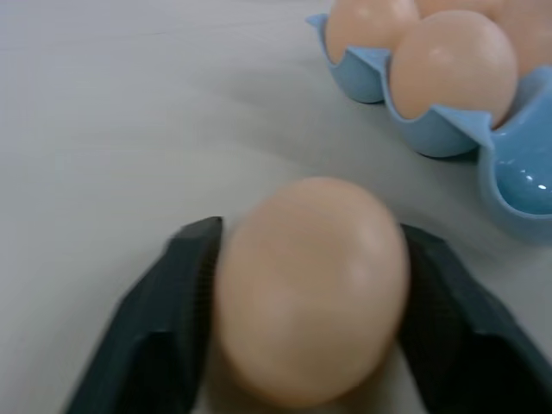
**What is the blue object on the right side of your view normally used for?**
It is normally used for holding and storing eggs.

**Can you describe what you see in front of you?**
I see a brown egg between the dark fingers of my gripper, above a plain pale surface. At the upper right there is a light blue holder with more brown eggs in it, and at least one of its cups is empty.

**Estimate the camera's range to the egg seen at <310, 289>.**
6.5cm

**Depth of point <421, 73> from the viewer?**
10.6cm

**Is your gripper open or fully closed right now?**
Partly open, around an object.

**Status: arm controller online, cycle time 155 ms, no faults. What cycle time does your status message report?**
155 ms

